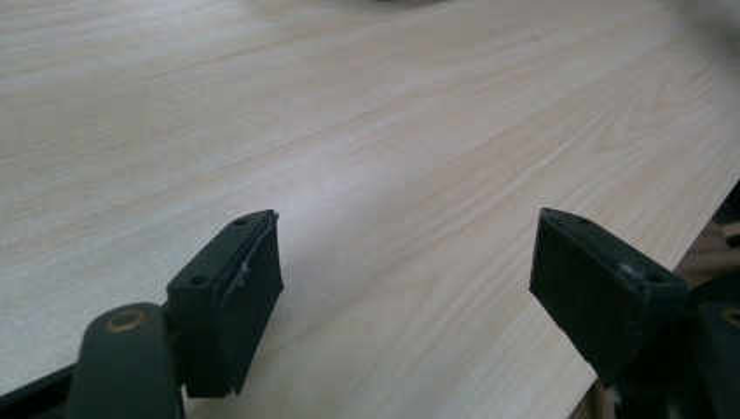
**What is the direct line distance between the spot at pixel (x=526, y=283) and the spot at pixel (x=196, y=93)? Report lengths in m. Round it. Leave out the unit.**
0.15

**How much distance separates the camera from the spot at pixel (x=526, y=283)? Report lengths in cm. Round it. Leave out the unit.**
16

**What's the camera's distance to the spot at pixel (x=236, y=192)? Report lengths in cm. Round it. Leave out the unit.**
13

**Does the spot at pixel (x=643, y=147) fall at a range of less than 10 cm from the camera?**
no

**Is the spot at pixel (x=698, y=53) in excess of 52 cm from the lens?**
no

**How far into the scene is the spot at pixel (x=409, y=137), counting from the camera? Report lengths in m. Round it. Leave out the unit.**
0.17

